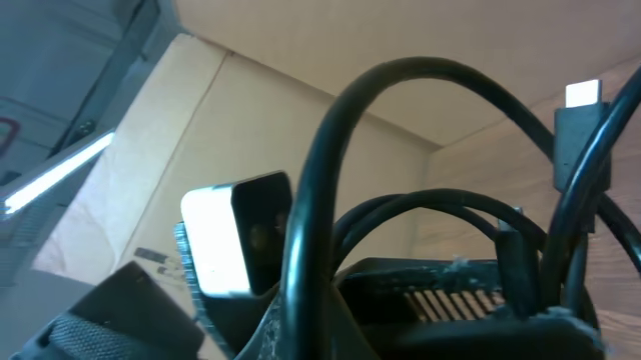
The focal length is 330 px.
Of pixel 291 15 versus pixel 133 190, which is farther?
pixel 133 190

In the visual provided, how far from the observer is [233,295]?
0.121 m

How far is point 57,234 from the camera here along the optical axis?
2.297ft

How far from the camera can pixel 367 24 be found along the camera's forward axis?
60.7 centimetres

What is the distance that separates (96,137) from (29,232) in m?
1.021

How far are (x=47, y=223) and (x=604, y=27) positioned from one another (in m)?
3.893

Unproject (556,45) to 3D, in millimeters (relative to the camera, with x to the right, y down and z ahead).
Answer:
(383, -214, 517)

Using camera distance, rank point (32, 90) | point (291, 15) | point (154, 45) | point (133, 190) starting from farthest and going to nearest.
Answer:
point (154, 45), point (32, 90), point (133, 190), point (291, 15)

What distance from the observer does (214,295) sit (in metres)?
0.126

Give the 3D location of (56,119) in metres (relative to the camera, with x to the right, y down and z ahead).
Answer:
(-2.427, -0.548, 2.989)

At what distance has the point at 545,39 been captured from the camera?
514 millimetres

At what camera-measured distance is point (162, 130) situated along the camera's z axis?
839 mm

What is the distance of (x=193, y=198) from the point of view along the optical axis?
0.121 metres

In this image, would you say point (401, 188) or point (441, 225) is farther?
point (401, 188)

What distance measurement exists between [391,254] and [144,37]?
368.2cm

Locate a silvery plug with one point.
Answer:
(584,96)

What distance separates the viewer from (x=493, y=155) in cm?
71.1

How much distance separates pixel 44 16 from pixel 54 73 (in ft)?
1.663
